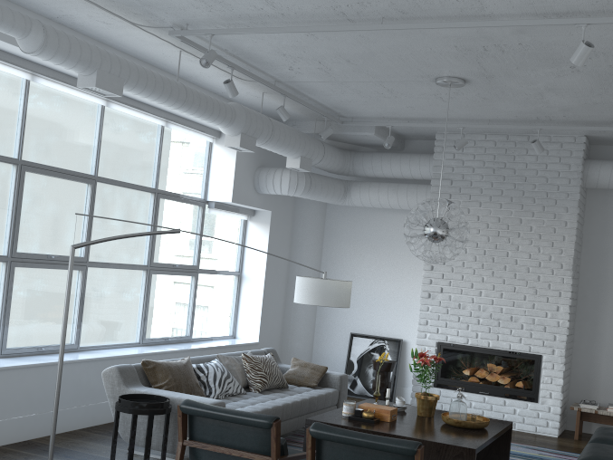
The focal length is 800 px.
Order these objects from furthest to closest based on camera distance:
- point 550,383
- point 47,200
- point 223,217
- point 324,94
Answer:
point 223,217 → point 47,200 → point 550,383 → point 324,94

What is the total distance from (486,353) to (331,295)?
3.44 meters

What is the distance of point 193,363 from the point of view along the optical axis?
22.3ft

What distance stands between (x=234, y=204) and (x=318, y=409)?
2.78 metres

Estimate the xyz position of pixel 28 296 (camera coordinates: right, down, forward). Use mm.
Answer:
(-7410, 1782, 21783)

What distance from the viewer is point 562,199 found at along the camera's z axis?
27.9ft

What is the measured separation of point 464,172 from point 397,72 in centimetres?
260

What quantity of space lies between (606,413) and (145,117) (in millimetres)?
5541

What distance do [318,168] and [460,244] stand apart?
149 inches

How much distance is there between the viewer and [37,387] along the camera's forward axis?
251 inches

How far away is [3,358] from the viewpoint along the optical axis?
6449 mm

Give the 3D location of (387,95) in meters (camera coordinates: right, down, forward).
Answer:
(0.76, -1.27, 7.58)

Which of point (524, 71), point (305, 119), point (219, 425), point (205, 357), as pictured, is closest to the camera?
point (219, 425)

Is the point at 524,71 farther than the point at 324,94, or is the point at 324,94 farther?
the point at 324,94

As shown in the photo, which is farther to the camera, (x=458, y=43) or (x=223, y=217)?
(x=223, y=217)

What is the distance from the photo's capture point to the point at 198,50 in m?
6.34

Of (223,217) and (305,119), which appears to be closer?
(305,119)

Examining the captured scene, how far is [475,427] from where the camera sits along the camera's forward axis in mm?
6153

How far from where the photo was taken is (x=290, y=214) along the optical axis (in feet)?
33.1

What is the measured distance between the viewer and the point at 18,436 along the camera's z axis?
6.20 meters

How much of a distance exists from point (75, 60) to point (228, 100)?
318 centimetres

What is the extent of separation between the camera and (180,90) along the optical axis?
21.7 feet

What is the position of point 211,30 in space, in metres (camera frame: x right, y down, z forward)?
(-0.68, -1.43, 5.84)
